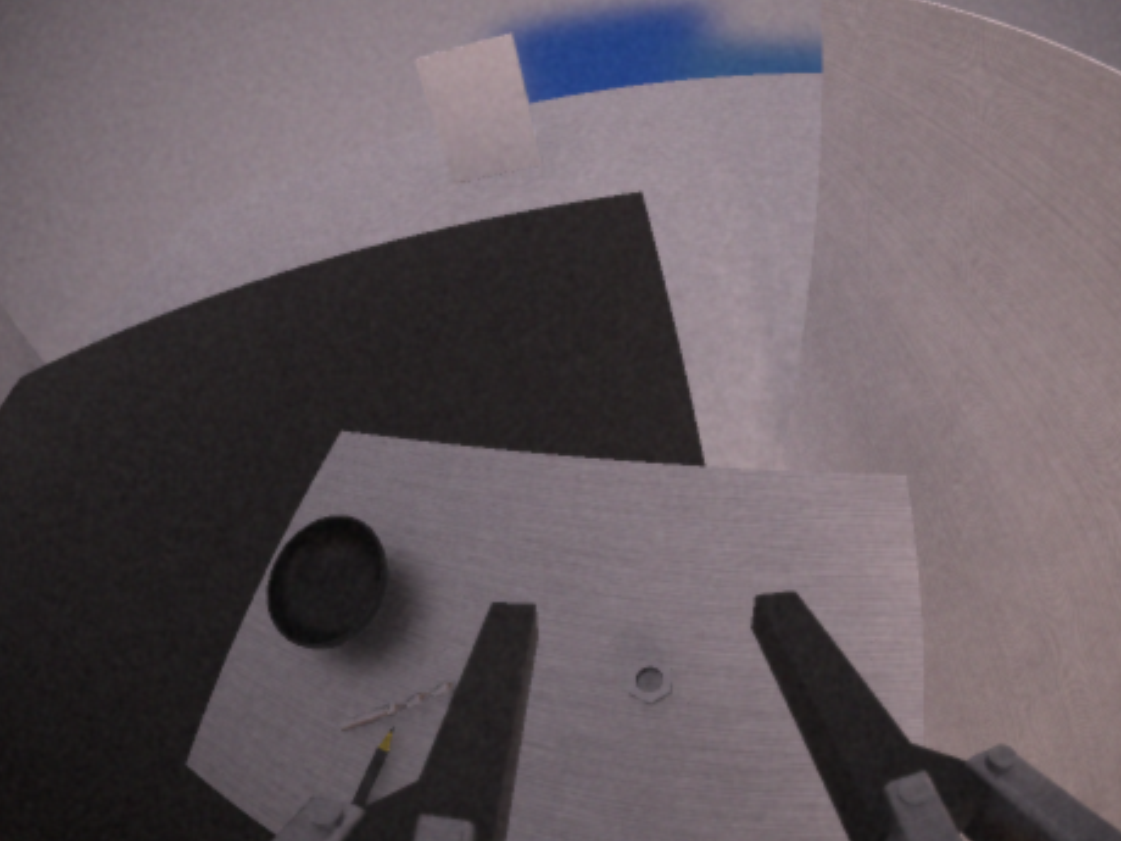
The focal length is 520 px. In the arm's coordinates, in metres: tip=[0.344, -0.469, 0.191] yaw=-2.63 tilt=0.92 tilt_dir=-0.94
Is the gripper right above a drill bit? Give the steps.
Drill bit: pixel (396, 708)
Spot straight below the gripper: (676, 725)
Error right in the image: about -0.183 m
Error up in the image: about 0.007 m
Image right, in the arm's axes = (cos(yaw), sin(yaw)) = (cos(-2.63), sin(-2.63)) = (-0.872, -0.490)
Image up, in the arm's axes = (-sin(yaw), cos(yaw)) = (0.490, -0.872)
Move = error right * image right + error up * image up = -0.183 * (-0.872, -0.490) + 0.007 * (0.490, -0.872) = (0.163, 0.084) m
Goal = tip + move = (0.344, -0.469) + (0.163, 0.084) = (0.507, -0.385) m
Length of the move = sqrt(0.163^2 + 0.084^2) = 0.183 m
Lined up (within 0.02 m)? 0.183 >= 0.02, so no
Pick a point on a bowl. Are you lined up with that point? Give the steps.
Bowl: pixel (327, 583)
Spot straight below the gripper: (676, 725)
Error right in the image: about -0.265 m
Error up in the image: about 0.100 m
Image right, in the arm's axes = (cos(yaw), sin(yaw)) = (cos(-2.63), sin(-2.63)) = (-0.872, -0.490)
Image up, in the arm's axes = (-sin(yaw), cos(yaw)) = (0.490, -0.872)
Move = error right * image right + error up * image up = -0.265 * (-0.872, -0.490) + 0.100 * (0.490, -0.872) = (0.280, 0.043) m
Goal = tip + move = (0.344, -0.469) + (0.280, 0.043) = (0.624, -0.426) m
Length of the move = sqrt(0.280^2 + 0.043^2) = 0.283 m
Lined up (within 0.02 m)? 0.283 >= 0.02, so no
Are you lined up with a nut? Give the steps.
Nut: pixel (644, 669)
Spot straight below the gripper: (676, 725)
Error right in the image: about -0.017 m
Error up in the image: about 0.037 m
Image right, in the arm's axes = (cos(yaw), sin(yaw)) = (cos(-2.63), sin(-2.63)) = (-0.872, -0.490)
Image up, in the arm's axes = (-sin(yaw), cos(yaw)) = (0.490, -0.872)
Move = error right * image right + error up * image up = -0.017 * (-0.872, -0.490) + 0.037 * (0.490, -0.872) = (0.033, -0.024) m
Goal = tip + move = (0.344, -0.469) + (0.033, -0.024) = (0.377, -0.493) m
Length of the move = sqrt(0.033^2 + (-0.024)^2) = 0.041 m
Lined up (within 0.02 m)? 0.041 >= 0.02, so no
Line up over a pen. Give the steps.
Pen: pixel (371, 771)
Spot straight below the gripper: (676, 725)
Error right in the image: about -0.195 m
Error up in the image: about -0.041 m
Image right, in the arm's axes = (cos(yaw), sin(yaw)) = (cos(-2.63), sin(-2.63)) = (-0.872, -0.490)
Image up, in the arm's axes = (-sin(yaw), cos(yaw)) = (0.490, -0.872)
Move = error right * image right + error up * image up = -0.195 * (-0.872, -0.490) + (-0.041) * (0.490, -0.872) = (0.150, 0.131) m
Goal = tip + move = (0.344, -0.469) + (0.150, 0.131) = (0.494, -0.338) m
Length of the move = sqrt(0.150^2 + 0.131^2) = 0.199 m
Already lined up (within 0.02 m)? 0.199 >= 0.02, so no
